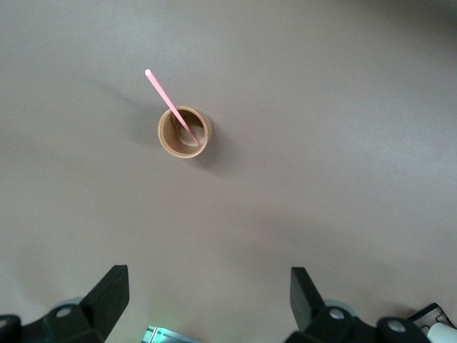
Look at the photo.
Would carrying the pink chopstick at (148,73) to the tan cup at (173,137) move it farther from the camera or closer to the camera? Answer: Farther
Keeping the gripper still, would the tan cup at (173,137) need to go left to be in line with it? True or false? Answer: False
To bring the pink chopstick at (148,73) into line with the stationary gripper, toward which side of the picture should it be moved? Answer: Right
If the tan cup at (173,137) were slid to the pink chopstick at (148,73), which way would it move in the image, down or up? Answer: Up
